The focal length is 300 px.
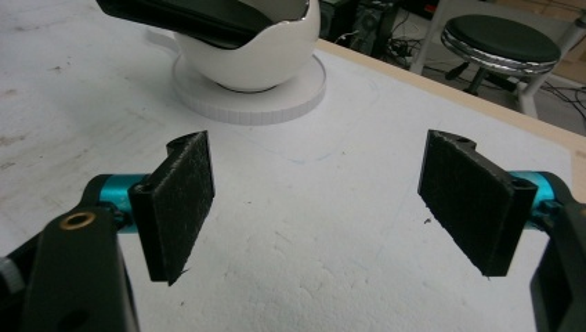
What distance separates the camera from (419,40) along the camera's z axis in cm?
195.9

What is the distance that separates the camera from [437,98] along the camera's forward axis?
1.132 ft

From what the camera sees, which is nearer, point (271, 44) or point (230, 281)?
point (230, 281)

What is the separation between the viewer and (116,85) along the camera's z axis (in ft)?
1.006

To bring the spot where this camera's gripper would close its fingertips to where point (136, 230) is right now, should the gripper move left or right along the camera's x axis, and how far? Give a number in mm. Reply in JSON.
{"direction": "left", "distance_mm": 51}

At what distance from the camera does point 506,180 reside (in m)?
0.077

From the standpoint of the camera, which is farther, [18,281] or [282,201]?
[282,201]

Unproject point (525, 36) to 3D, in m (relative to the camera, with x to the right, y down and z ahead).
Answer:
(0.681, -0.376, 0.871)

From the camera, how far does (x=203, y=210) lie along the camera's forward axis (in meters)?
0.106

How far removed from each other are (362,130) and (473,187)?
21.0cm

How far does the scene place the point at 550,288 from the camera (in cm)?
6.8

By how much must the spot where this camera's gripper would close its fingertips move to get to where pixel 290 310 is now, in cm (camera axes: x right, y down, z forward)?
(-1.0, 7.6, 5.8)

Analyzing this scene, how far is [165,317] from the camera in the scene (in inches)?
6.38

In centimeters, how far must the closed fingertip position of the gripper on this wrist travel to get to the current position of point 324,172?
13.7

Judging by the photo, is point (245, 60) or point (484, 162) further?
point (245, 60)

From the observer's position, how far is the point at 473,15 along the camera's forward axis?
3.126 ft

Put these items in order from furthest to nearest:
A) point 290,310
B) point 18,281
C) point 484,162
point 290,310
point 484,162
point 18,281

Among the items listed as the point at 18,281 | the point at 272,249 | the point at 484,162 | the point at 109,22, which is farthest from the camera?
the point at 109,22

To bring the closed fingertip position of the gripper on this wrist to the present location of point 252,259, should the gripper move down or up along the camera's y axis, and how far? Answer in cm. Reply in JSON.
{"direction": "down", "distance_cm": 5.3}

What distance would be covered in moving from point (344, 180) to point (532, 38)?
3.240ft

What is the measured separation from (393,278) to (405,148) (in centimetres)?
13.1

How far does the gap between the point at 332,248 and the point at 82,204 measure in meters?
0.153

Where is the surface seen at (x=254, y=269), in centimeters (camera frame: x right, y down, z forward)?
(-2.3, 6.4, 18.6)

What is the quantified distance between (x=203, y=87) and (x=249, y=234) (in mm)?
163

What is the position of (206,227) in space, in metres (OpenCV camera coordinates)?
(-0.058, 0.042, 0.202)

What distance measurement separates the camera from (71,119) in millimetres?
264

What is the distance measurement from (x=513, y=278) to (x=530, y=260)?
0.93 inches
